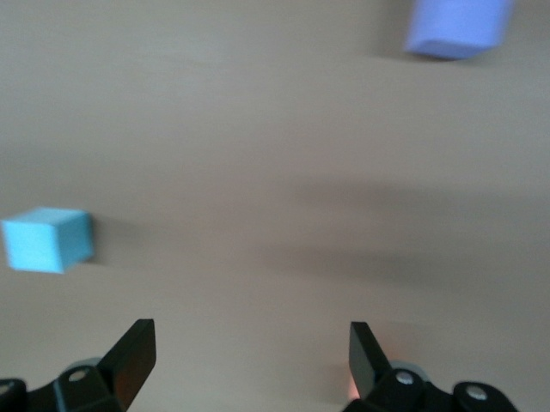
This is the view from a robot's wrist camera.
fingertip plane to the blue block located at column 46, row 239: 21.5 centimetres.
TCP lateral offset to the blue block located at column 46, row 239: 25.0 centimetres to the left.
